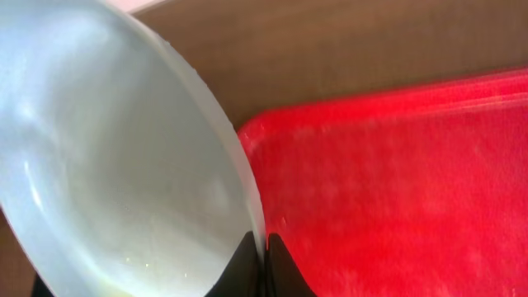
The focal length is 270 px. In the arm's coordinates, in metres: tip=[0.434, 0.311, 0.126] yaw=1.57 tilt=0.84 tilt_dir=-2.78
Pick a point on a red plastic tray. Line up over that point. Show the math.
Red plastic tray: pixel (391, 169)
Where the gripper would land: (323, 244)
Offset right in the picture ≈ 0.056 m
Offset up in the picture ≈ 0.055 m
Picture right, in the arm's axes = (cos(yaw), sin(yaw)) = (cos(1.57), sin(1.57)) = (0.001, 1.000)
Picture up, in the arm's axes = (-sin(yaw), cos(yaw)) = (-1.000, 0.001)
Move = offset right * picture right + offset up * picture up = 0.056 * (0.001, 1.000) + 0.055 * (-1.000, 0.001) = (-0.055, 0.056) m
Goal = tip + move = (0.434, 0.311) + (-0.055, 0.056) = (0.379, 0.367) m
Length of the move = sqrt((-0.055)^2 + 0.056^2) = 0.078 m
Lined up before the move (within 0.02 m)? 0.078 >= 0.02, so no
